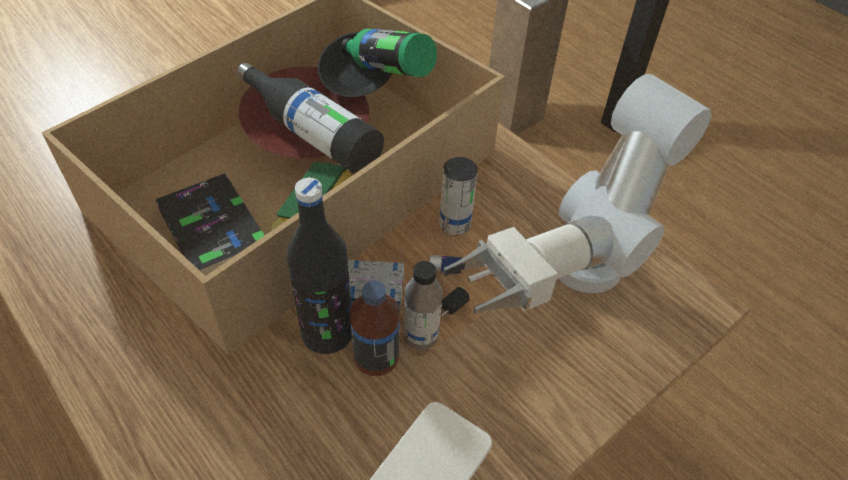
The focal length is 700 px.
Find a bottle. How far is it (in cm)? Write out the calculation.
Location: (422, 307)
Opposite edges: (404, 305), (440, 305)
Span in the image = 440 - 404 = 36 px
Real span ≈ 4.9 cm
Distance = focal length * real span / span in the image = 700 * 4.9 / 36 = 95.3 cm
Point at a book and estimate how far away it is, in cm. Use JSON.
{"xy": [209, 222], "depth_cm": 111.1}
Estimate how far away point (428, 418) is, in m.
0.748
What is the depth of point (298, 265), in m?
0.854
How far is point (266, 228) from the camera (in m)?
1.142
